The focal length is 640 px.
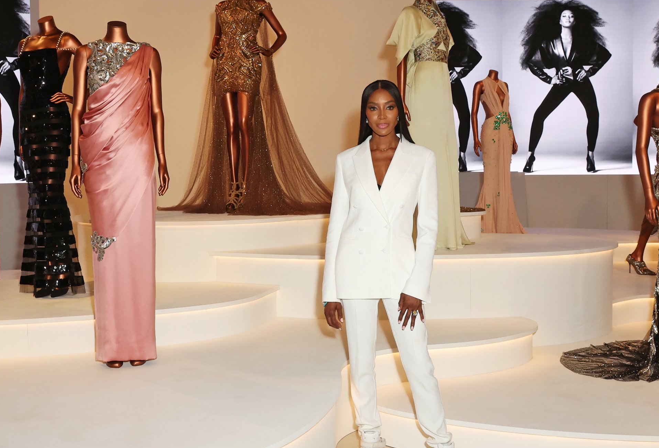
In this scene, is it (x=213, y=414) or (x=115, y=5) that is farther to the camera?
(x=115, y=5)

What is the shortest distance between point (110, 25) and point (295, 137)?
263 cm

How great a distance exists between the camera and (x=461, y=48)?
832 centimetres

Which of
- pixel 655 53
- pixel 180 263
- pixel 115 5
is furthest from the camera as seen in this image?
pixel 655 53

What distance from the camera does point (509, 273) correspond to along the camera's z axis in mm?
4084

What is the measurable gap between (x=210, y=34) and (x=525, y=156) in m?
4.34

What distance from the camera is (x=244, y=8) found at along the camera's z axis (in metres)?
5.20

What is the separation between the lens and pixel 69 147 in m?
4.38

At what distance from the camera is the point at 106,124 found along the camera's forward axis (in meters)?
2.99

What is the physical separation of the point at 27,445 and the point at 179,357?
3.73 ft

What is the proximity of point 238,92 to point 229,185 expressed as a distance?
2.57 feet

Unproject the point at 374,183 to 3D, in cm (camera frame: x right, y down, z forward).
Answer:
(18, -16, 249)

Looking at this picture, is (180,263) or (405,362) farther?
(180,263)

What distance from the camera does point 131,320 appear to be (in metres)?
3.06

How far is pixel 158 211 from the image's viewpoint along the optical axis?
19.0ft

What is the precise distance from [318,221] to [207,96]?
1604 mm

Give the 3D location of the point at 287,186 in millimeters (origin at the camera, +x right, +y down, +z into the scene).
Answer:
(-365, -323, 5570)

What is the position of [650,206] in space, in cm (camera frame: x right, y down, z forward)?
(173, -9, 343)

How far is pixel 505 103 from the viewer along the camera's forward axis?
668cm

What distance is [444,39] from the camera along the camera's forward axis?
4.74m

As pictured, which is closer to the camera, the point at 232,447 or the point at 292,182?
the point at 232,447

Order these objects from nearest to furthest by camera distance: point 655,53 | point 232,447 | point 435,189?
point 232,447 < point 435,189 < point 655,53

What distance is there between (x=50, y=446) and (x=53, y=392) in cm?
63
